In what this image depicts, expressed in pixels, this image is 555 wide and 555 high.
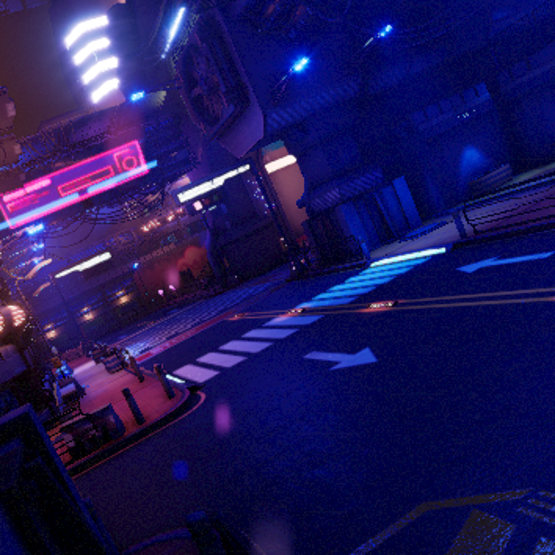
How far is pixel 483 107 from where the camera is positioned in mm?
30047

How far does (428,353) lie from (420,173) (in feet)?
64.7

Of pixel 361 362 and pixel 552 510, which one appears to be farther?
pixel 361 362

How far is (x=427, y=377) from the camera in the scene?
9067 mm

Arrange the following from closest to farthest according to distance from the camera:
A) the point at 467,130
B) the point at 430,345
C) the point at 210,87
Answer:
the point at 430,345 → the point at 210,87 → the point at 467,130

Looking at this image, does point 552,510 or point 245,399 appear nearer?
point 552,510

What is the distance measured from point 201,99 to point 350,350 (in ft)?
63.8

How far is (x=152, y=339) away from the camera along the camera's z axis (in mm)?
32220

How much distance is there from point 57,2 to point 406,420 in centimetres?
7406

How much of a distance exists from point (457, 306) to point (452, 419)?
5.49 meters

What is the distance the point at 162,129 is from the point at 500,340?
3898 centimetres

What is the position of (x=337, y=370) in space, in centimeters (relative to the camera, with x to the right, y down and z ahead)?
(126, 211, 1124)

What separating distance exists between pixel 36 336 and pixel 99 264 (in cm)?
2586

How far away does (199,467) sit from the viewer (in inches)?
349

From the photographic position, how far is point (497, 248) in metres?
16.5

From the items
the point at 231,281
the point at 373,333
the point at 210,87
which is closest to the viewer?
the point at 373,333

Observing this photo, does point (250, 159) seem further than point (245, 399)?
Yes

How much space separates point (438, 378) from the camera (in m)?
8.83

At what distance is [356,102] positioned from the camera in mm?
29184

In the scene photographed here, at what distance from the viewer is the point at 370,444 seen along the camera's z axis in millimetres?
7426

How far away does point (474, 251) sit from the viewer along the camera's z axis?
17.4 metres

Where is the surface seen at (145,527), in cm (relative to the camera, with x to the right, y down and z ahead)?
(-211, 401, 738)

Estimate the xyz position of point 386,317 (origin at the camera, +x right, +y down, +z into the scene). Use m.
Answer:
(2.77, 1.16, 13.94)
